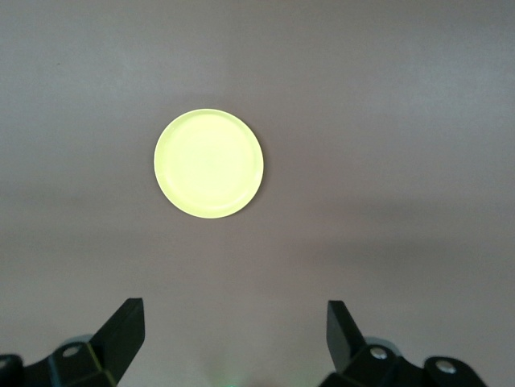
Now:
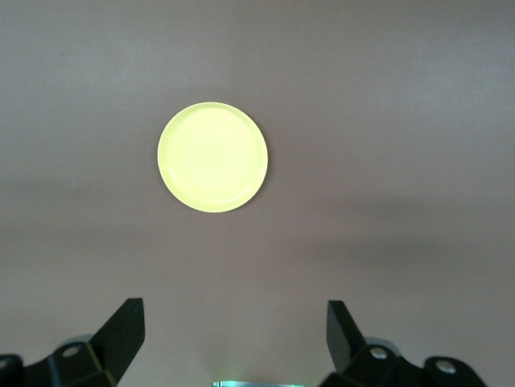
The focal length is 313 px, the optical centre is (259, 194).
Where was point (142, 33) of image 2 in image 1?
[138, 42]
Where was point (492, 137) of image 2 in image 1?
[487, 139]
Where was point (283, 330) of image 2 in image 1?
[282, 335]
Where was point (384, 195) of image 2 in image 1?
[380, 198]
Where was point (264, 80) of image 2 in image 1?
[258, 86]
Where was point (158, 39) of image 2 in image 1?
[154, 47]
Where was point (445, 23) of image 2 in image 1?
[436, 28]
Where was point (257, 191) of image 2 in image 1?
[253, 196]
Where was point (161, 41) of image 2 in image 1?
[156, 50]
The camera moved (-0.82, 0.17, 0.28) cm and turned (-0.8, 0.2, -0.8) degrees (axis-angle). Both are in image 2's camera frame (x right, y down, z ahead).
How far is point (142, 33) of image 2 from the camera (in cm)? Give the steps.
Same point in image 1: (138, 42)
Lens distortion: small
With the camera's turn undone = (138, 42) rotated by (0.8, -0.2, 0.8) degrees = (138, 35)
Shift in x = 138 − 142 = -4 px, too small to triangulate
Depth ≈ 50.2 cm
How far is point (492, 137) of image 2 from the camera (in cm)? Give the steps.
Same point in image 1: (487, 139)
Lens distortion: small
With the camera's turn undone = (487, 139) rotated by (0.8, -0.2, 0.8) degrees = (487, 138)
Shift in x = 487 − 492 = -5 px, too small to triangulate
Depth ≈ 52.6 cm
